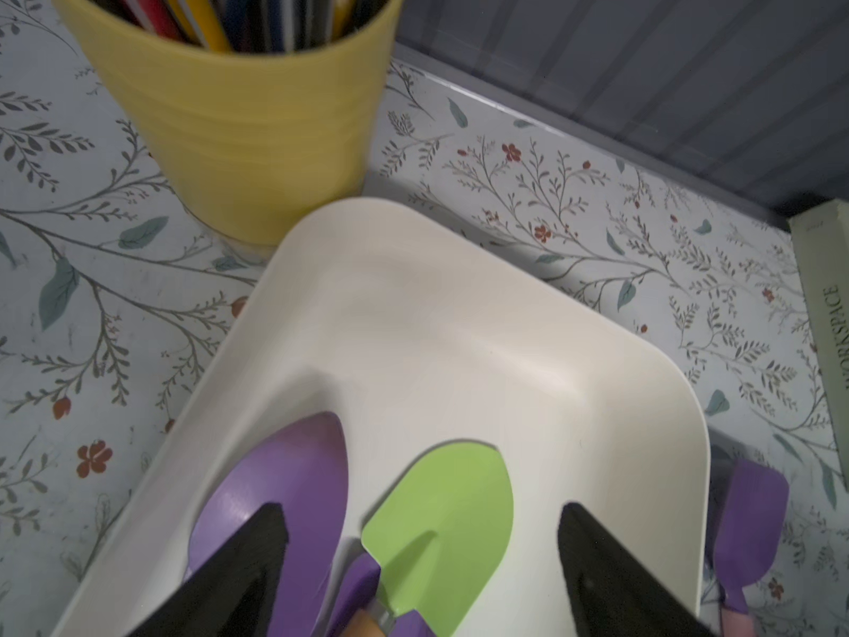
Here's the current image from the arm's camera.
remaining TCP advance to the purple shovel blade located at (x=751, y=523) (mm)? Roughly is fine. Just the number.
112

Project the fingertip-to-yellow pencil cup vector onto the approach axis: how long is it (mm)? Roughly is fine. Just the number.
68

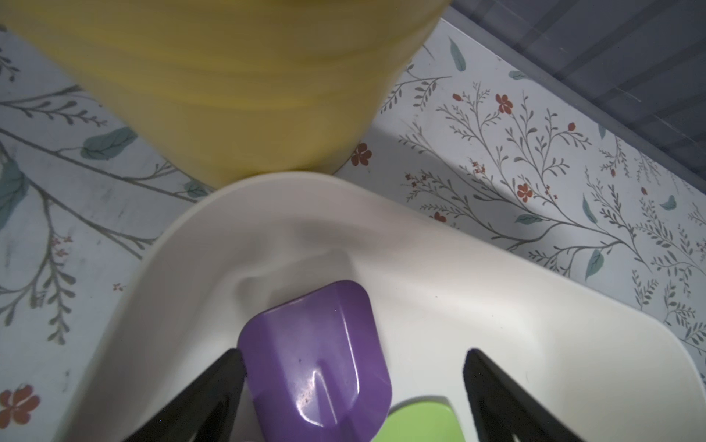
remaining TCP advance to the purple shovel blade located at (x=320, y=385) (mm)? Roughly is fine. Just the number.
18

